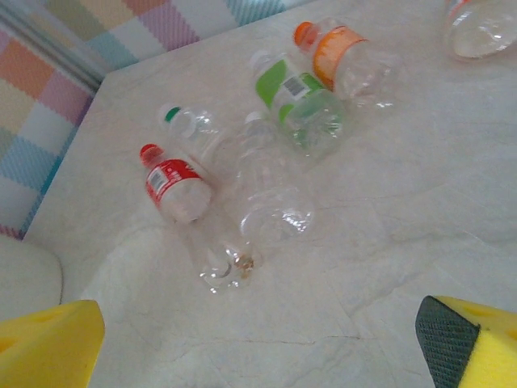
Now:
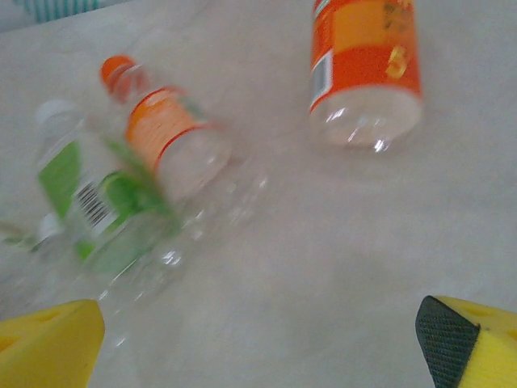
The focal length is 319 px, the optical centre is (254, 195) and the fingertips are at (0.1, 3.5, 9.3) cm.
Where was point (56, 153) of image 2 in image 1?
[269, 67]
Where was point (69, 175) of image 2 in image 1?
[278, 76]
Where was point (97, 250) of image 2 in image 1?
[297, 107]
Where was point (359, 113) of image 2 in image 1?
[480, 16]
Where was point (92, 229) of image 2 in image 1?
[293, 96]
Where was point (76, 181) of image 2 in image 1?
[282, 78]
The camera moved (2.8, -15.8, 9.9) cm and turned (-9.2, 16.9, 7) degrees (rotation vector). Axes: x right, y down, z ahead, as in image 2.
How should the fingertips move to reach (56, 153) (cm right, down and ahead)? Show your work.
Match in image 1: (269, 67)
Lens distortion: small
Corrected for the turn = (269, 67) rotated by (9.2, -16.9, -7) degrees = (149, 1)
Disparity in y = 1 − 153 = -152 px
Pixels from centre = 1 − 195 = -194 px
Depth = (focal length × move down − pixels from centre × move ahead) / disparity = (319 × (-15.8) − (-194) × 9.9) / (-152) = (-5040.2 − (-1920.6)) / (-152) = -3119.6 / (-152) = 20.5 cm
Right of the camera ≈ -12.9 cm
Down from the camera ≈ -2.7 cm
From the fingertips = (right, down, depth) − fingertips = (-12.9, -2.7, 20.5) − (0.1, 3.5, 9.3) = (-13.0, -6.2, 11.2) cm
Is that point where the fingertips would close? no
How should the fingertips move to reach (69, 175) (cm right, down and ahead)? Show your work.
Match in image 1: (278, 76)
Lens distortion: small
Corrected for the turn = (278, 76) rotated by (9.2, -16.9, -7) degrees = (161, 12)
Disparity in y = 12 − 175 = -163 px
Pixels from centre = 12 − 195 = -183 px
Depth = (focal length × move down − pixels from centre × move ahead) / disparity = (319 × (-15.8) − (-183) × 9.9) / (-163) = (-5040.2 − (-1811.7)) / (-163) = -3228.5 / (-163) = 19.8 cm
Right of the camera = (x − centre x) × depth / focal length = (69 − 254) × 19.8 / 319 = -11.5 cm
Down from the camera = (y − centre y) × depth / focal length = (175 − 195) × 19.8 / 319 = -1.2 cm
From the fingertips = (right, down, depth) − fingertips = (-11.5, -1.2, 19.8) − (0.1, 3.5, 9.3) = (-11.6, -4.7, 10.5) cm
Is that point where the fingertips would close? no
